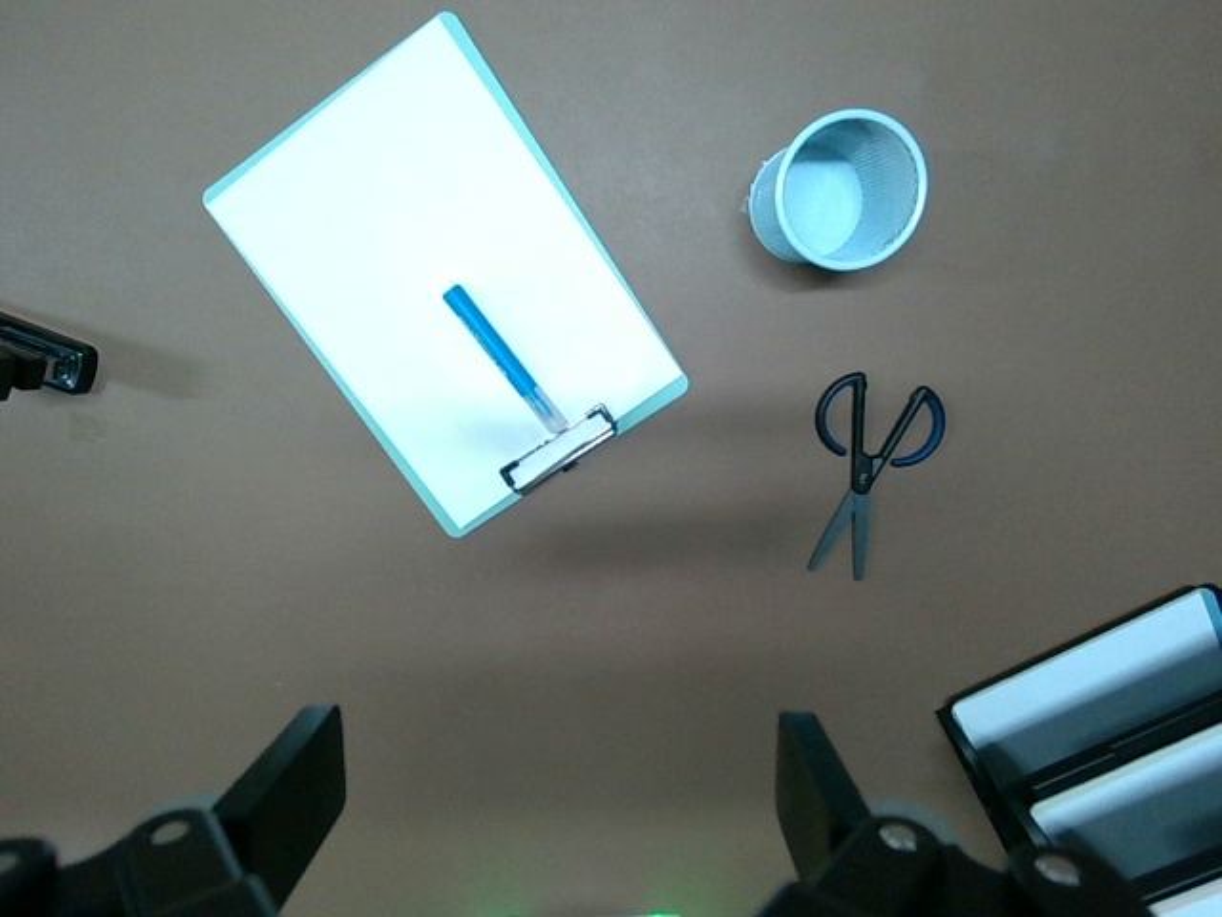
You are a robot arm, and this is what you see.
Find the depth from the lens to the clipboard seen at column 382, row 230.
52.7 centimeters

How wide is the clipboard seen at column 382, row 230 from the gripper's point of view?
30.9 centimeters

